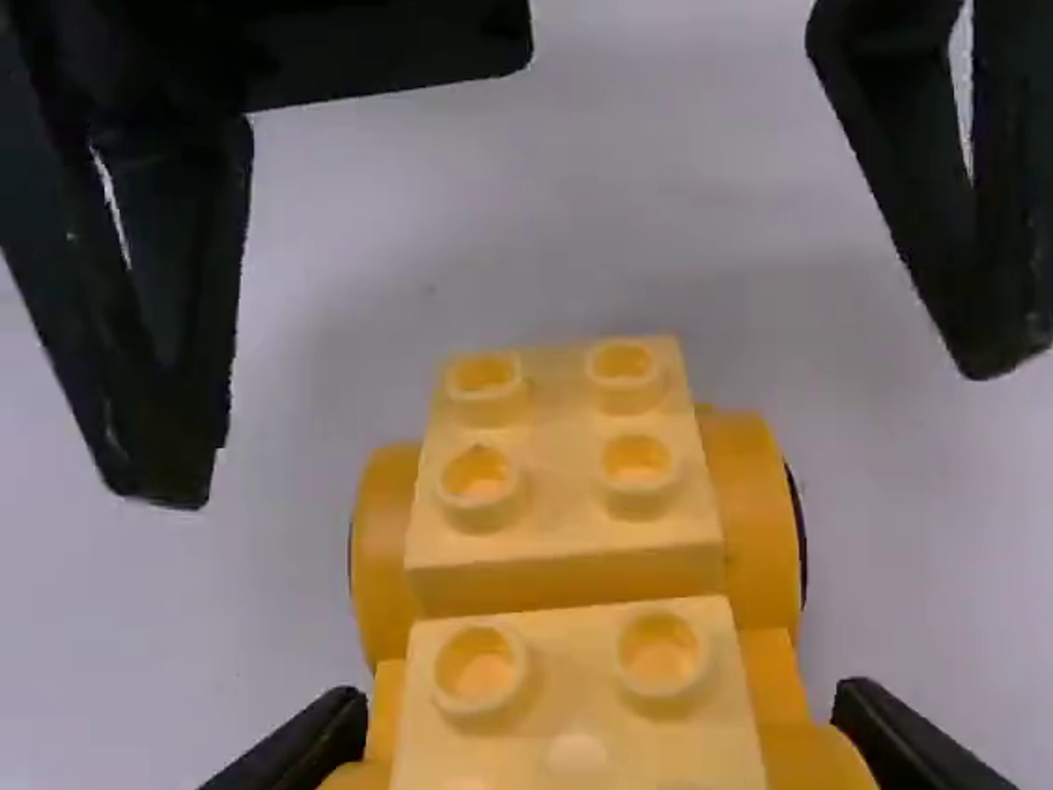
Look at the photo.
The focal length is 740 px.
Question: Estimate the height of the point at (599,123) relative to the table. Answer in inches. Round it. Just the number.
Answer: 0

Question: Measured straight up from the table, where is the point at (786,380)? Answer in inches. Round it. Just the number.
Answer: 0

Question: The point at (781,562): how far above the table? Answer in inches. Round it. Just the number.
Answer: 1

